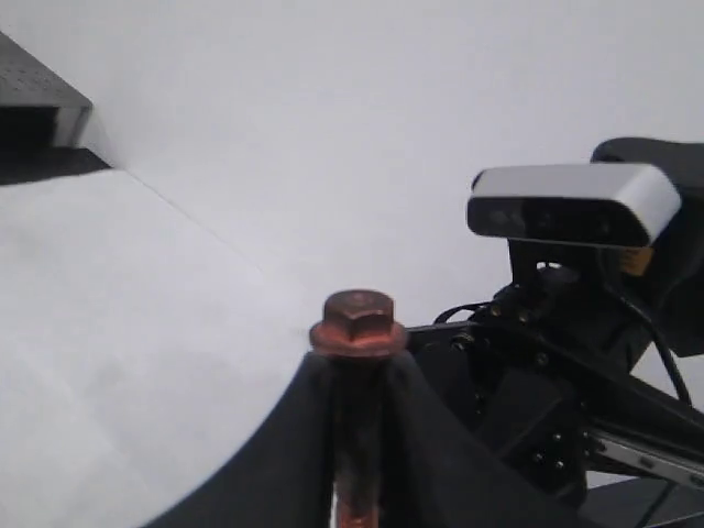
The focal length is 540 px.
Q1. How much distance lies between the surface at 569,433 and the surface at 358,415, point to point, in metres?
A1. 0.120

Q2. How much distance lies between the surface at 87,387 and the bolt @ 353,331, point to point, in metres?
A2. 0.489

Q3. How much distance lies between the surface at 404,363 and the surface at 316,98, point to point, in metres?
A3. 0.618

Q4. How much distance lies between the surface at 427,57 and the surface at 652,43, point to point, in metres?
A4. 0.228

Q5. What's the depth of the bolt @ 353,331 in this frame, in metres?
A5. 0.105

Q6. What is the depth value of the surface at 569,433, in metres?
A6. 0.195

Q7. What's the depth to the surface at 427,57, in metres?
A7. 0.627

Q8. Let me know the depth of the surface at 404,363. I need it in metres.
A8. 0.108

